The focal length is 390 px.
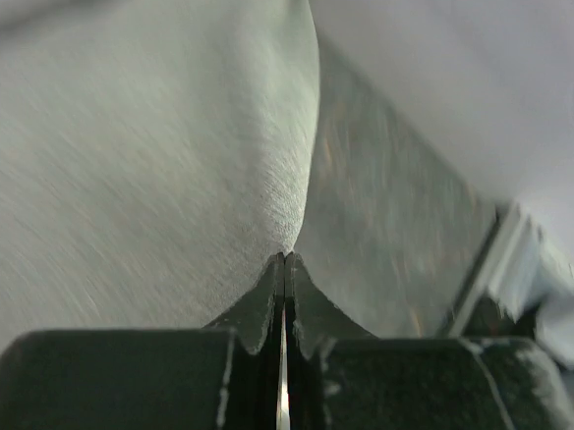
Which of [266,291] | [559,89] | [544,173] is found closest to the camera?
[266,291]

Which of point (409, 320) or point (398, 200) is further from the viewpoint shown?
point (398, 200)

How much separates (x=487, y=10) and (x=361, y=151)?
26.3cm

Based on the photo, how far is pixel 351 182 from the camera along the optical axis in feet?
1.912

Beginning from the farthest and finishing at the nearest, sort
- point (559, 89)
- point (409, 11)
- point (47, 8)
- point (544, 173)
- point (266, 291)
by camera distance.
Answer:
point (544, 173) → point (409, 11) → point (559, 89) → point (47, 8) → point (266, 291)

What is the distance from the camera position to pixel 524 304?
0.638 metres

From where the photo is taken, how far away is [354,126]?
624 mm

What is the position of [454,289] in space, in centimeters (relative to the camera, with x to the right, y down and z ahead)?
(26.0, 11.5, 59.3)

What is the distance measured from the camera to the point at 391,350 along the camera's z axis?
0.033m

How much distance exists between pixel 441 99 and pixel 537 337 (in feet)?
1.351

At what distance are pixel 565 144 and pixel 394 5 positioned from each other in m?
0.349

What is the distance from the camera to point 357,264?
0.538m

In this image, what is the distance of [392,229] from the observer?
584 mm

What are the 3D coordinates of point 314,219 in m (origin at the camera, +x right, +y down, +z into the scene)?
(0.037, 0.006, 0.535)

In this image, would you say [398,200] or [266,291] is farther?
[398,200]

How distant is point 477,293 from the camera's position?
23.90 inches

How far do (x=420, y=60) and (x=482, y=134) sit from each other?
0.169 metres

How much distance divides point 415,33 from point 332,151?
24.4 centimetres

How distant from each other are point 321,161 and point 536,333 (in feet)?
1.141

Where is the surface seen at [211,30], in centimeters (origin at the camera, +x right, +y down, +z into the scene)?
(-8.8, -21.7, 45.1)

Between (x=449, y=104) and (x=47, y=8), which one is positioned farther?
(x=449, y=104)

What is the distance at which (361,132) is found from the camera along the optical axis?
625 millimetres

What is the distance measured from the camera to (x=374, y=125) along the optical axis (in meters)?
0.643
